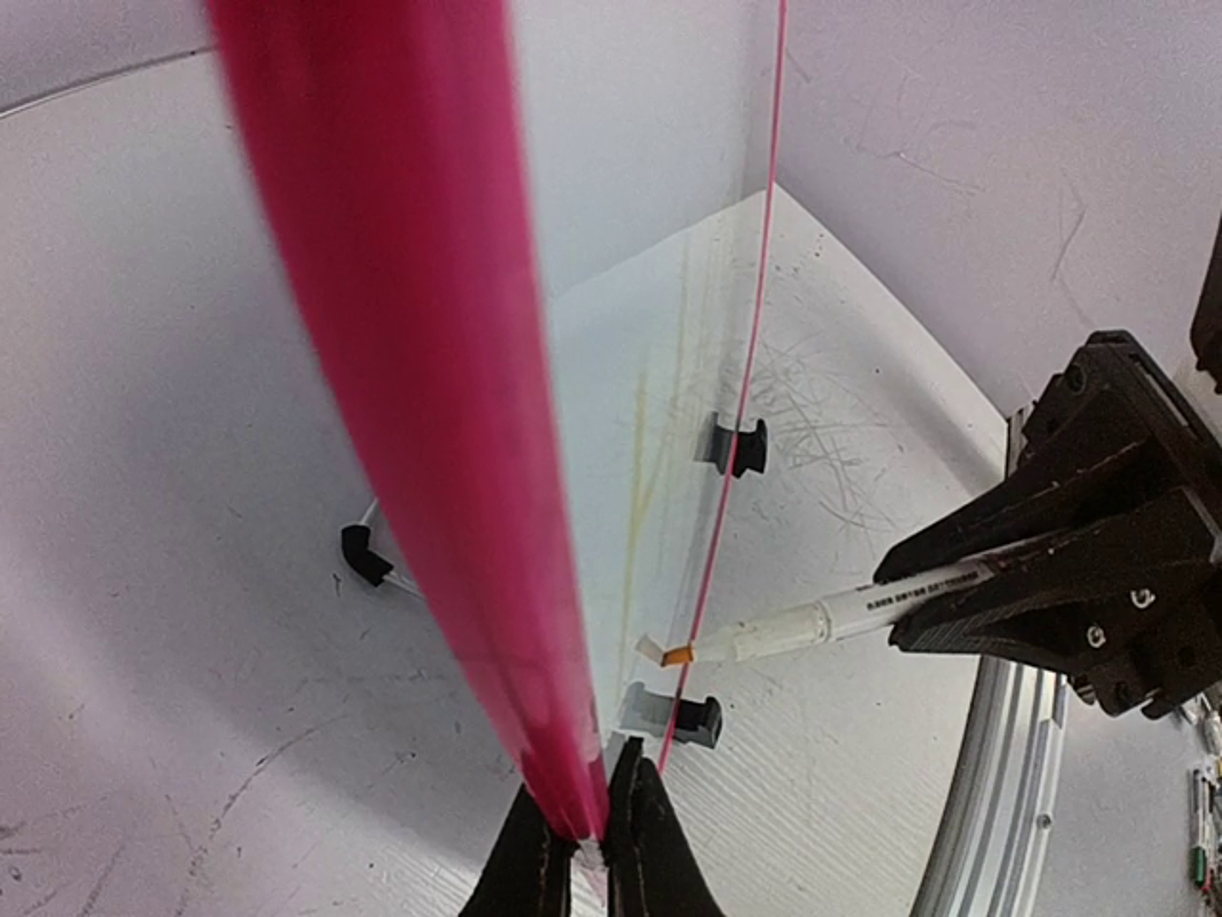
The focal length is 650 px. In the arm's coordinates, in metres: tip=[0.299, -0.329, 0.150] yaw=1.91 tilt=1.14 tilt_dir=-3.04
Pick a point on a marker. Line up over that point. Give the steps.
Marker: pixel (842, 616)
Where the gripper would land: (410, 814)
Offset right in the picture ≈ 0.056 m
Offset up in the picture ≈ 0.033 m
Picture right, in the arm's axes = (cos(yaw), sin(yaw)) = (cos(1.91), sin(1.91)) = (-0.333, 0.943)
Picture up, in the arm's axes = (-sin(yaw), cos(yaw)) = (-0.943, -0.333)
Move = offset right × picture right + offset up × picture up = 0.056 × (-0.333, 0.943) + 0.033 × (-0.943, -0.333) = (-0.050, 0.042) m
Target = tip + move = (0.299, -0.329) + (-0.050, 0.042) = (0.249, -0.287) m
Length of the move = √((-0.050)² + 0.042²) = 0.065 m
Lined up before the move (within 0.02 m)? 0.065 ≥ 0.02, so no
